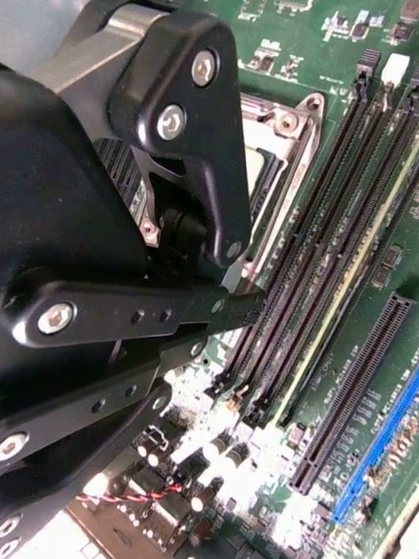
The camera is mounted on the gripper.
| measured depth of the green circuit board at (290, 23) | 165 mm |
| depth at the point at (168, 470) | 191 mm |
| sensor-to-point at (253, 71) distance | 173 mm |
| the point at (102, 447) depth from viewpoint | 102 mm |
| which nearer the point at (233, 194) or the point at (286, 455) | The point at (233, 194) |
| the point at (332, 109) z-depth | 157 mm |
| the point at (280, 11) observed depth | 167 mm |
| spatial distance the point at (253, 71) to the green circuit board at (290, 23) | 25 mm |
